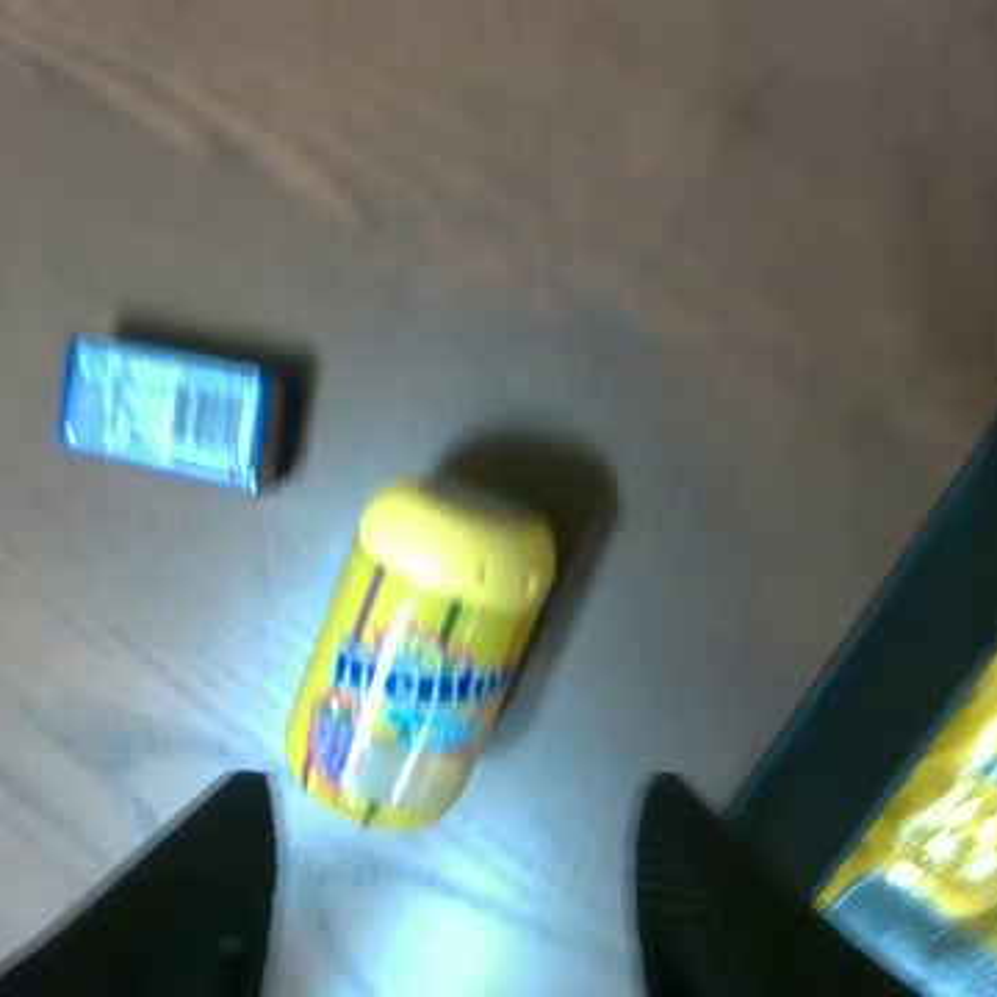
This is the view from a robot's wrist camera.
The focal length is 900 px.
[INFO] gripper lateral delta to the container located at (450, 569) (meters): 0.001 right
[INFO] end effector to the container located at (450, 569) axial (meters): 0.130
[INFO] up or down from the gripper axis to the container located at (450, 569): down
